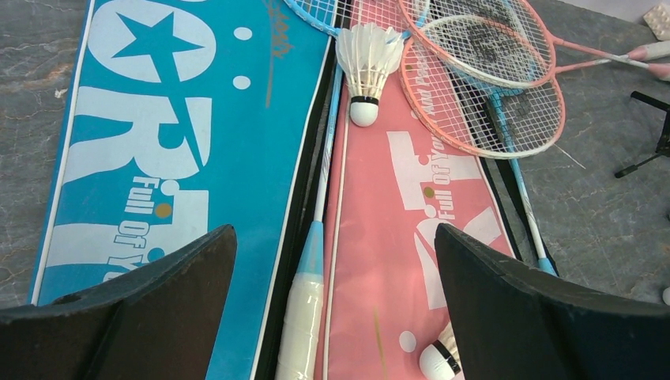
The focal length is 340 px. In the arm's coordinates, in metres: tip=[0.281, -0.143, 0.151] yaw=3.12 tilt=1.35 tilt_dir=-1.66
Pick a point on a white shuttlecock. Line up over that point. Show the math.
White shuttlecock: pixel (368, 45)
Spot straight below the gripper: (291, 283)
Error right in the image: about 0.049 m
Error up in the image: about 0.200 m
Image right, in the arm's axes = (cos(yaw), sin(yaw)) = (cos(3.12), sin(3.12)) = (-1.000, 0.022)
Image up, in the arm's axes = (-sin(yaw), cos(yaw)) = (-0.022, -1.000)
Move = error right * image right + error up * image up = 0.049 * (-1.000, 0.022) + 0.200 * (-0.022, -1.000) = (-0.053, -0.199) m
Target = tip + move = (0.281, -0.143) + (-0.053, -0.199) = (0.228, -0.342) m
Length of the move = sqrt((-0.053)^2 + (-0.199)^2) = 0.206 m
Lined up before the move (within 0.02 m)? 0.206 >= 0.02, so no
